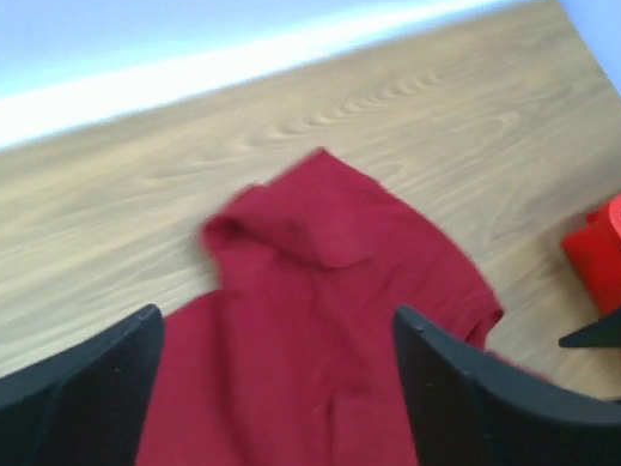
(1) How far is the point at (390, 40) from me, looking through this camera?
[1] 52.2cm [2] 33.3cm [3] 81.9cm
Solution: [1]
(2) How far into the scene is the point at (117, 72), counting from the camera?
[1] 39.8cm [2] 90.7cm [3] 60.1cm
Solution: [1]
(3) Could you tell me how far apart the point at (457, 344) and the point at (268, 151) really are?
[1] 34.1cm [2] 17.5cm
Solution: [1]
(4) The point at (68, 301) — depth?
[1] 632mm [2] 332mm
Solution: [2]
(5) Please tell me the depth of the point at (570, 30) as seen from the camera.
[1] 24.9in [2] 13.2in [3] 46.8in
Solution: [1]
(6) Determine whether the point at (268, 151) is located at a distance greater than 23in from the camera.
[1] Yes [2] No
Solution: [2]
